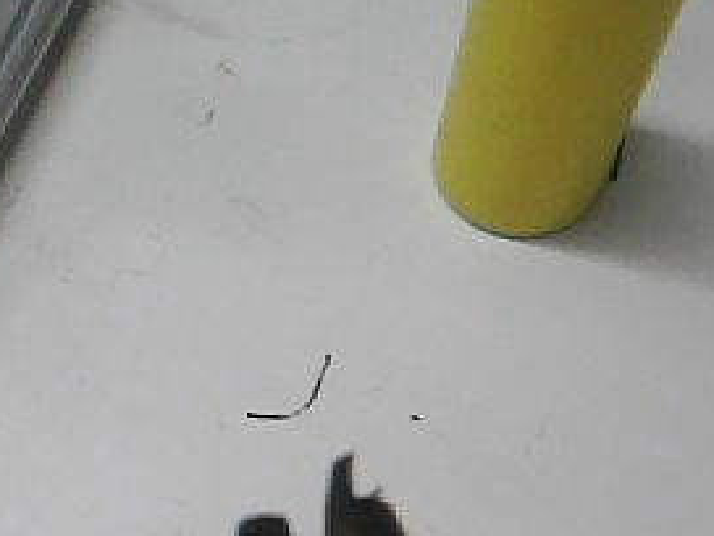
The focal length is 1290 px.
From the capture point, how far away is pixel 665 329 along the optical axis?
1.516 ft

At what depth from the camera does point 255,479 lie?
0.417 m

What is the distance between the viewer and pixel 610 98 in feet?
1.336

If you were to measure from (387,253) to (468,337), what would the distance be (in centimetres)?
4.3

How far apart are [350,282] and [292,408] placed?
0.176 feet

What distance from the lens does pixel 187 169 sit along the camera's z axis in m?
0.476

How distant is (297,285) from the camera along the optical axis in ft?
1.497

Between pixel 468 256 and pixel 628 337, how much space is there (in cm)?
6.3

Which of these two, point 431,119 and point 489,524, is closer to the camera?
point 489,524

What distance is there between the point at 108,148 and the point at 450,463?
6.75 inches

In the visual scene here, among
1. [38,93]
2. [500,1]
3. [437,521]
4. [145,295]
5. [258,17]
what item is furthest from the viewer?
[258,17]

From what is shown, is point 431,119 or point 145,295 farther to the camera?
point 431,119

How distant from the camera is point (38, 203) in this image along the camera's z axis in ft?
1.512

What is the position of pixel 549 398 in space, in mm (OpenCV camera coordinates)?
(65, 44, 443)

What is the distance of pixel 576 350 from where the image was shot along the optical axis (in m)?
0.454

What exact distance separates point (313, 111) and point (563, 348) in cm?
13.2

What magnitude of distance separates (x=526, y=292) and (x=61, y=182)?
0.567ft

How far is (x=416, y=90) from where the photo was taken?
1.669ft

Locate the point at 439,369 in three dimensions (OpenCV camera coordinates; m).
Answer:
(0.028, 0.035, 0.445)

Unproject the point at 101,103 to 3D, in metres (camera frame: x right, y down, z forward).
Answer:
(-0.097, -0.062, 0.487)

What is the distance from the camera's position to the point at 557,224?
471 millimetres

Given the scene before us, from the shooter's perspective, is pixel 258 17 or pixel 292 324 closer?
pixel 292 324

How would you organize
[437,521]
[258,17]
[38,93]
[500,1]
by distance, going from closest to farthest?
[500,1]
[437,521]
[38,93]
[258,17]
